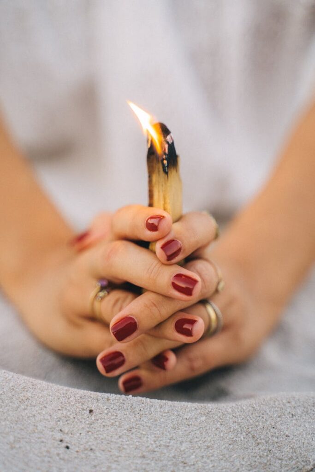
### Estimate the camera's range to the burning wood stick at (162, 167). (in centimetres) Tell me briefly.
The burning wood stick at (162, 167) sits 30.3cm from the camera.

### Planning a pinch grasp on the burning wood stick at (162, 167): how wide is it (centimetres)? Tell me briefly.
For the burning wood stick at (162, 167), the width is 1.5cm.

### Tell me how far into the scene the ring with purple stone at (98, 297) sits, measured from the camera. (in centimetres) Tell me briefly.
The camera sees the ring with purple stone at (98, 297) at a depth of 34.5cm.

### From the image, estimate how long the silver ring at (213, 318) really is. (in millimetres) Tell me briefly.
At full length, the silver ring at (213, 318) measures close to 19mm.

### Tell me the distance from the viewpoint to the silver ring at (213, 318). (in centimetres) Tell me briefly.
The camera is separated from the silver ring at (213, 318) by 34.8cm.

